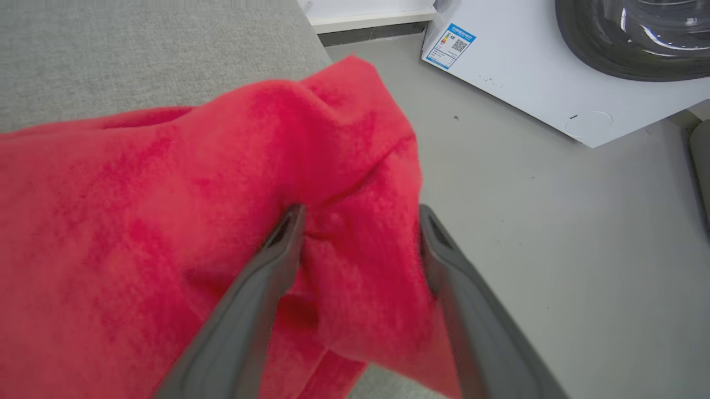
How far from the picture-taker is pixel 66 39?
0.415ft

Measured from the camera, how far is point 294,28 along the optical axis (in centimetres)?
19.4

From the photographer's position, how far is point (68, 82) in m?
0.120

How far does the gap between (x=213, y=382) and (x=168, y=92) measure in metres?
0.141

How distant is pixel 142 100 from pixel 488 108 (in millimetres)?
721

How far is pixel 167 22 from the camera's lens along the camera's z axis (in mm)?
151

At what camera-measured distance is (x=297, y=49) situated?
0.185 m

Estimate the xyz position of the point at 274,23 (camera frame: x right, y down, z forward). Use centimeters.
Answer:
(-5.4, -11.9, 18.5)

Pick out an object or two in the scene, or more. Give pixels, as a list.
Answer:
- red garment (166, 222)
- white washing machine (554, 66)

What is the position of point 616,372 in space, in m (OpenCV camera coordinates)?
(0.520, 0.350, 0.496)

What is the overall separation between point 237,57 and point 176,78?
3.8cm

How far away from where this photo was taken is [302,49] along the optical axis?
188 mm

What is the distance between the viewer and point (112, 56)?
0.132 metres

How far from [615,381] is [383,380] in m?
0.666

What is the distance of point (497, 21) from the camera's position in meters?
0.530
